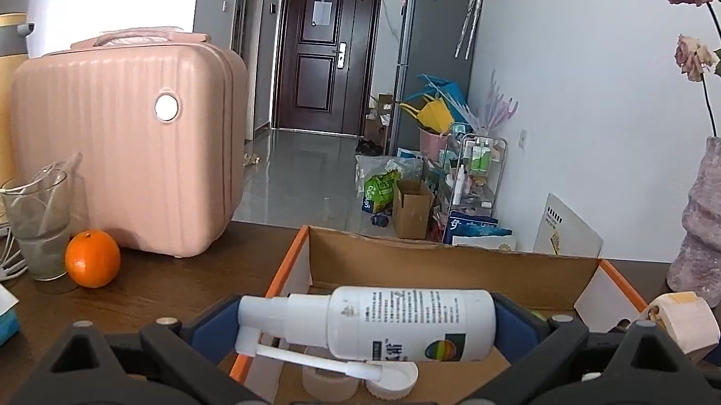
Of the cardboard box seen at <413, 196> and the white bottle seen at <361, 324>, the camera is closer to the white bottle.
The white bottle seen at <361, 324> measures 0.026 m across.
